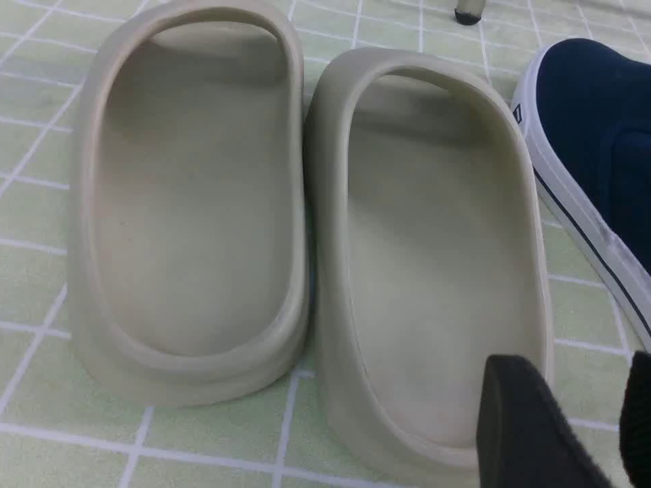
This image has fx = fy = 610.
From the lens, the beige slide located at (434, 258) is about 265 millimetres away.
When point (248, 378) and point (591, 318) are compared by distance to the camera, the closer is point (248, 378).
From the viewpoint of this photo, point (223, 240) is 255 millimetres away.
